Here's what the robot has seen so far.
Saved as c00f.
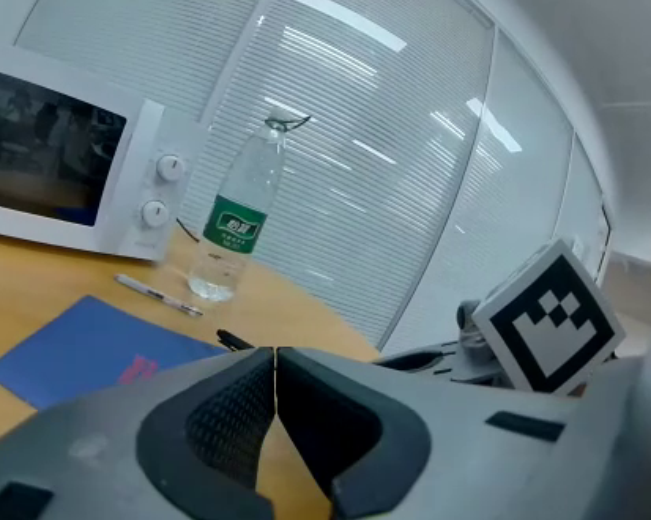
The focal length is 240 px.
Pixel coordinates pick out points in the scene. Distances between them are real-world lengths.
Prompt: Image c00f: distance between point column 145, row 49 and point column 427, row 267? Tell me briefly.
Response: ~1467 millimetres

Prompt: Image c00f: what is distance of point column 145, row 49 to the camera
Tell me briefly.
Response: About 490 millimetres from the camera.

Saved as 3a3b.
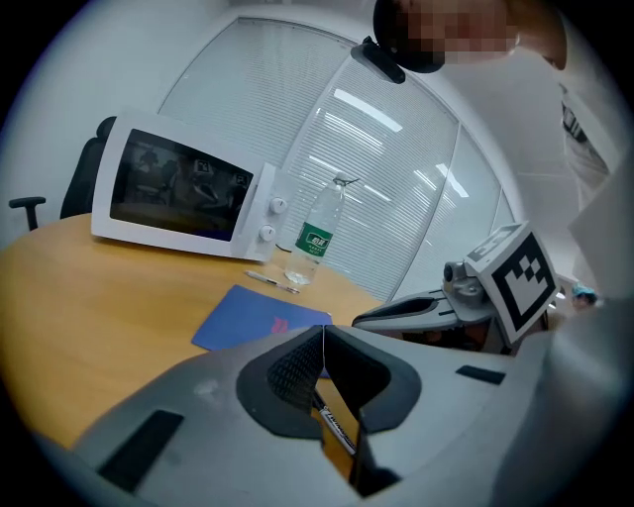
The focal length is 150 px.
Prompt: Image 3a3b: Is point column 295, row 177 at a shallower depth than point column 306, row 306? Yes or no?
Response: No

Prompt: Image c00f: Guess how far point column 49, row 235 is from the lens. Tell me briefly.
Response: 184 millimetres, roughly.

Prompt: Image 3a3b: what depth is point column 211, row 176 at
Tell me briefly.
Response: 237 millimetres, roughly.

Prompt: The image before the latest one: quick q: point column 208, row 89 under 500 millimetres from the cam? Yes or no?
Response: No

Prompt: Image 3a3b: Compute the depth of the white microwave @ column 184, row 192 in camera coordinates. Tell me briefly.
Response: Its depth is about 215 millimetres.

